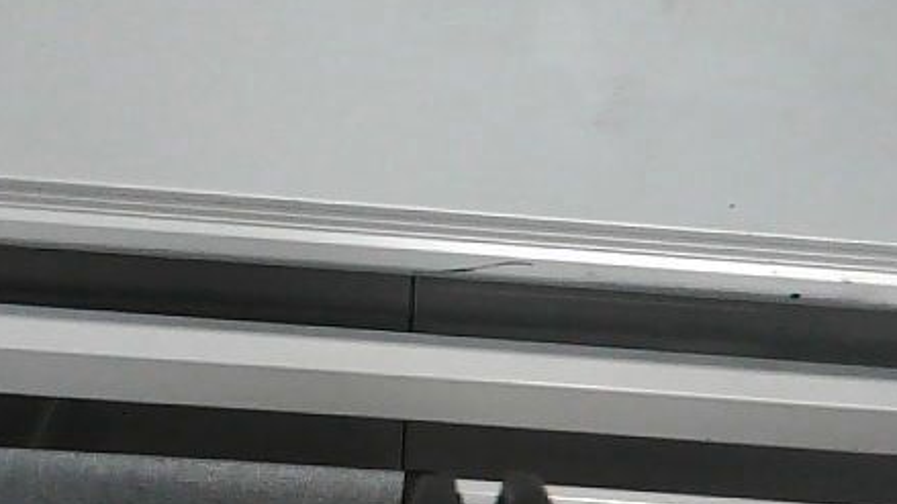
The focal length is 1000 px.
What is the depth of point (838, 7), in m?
0.233
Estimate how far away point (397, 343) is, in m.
0.294
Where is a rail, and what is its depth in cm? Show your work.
Pixel: (440, 231)
Edge pixels: (480, 273), (484, 214)
Span in the image = sqrt((484 - 480)^2 + (273 - 214)^2) = 59 px
Real span: about 1.6 cm
Distance = focal length * real span / span in the image = 1000 * 1.6 / 59 = 27.1 cm
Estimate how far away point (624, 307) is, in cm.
28.0
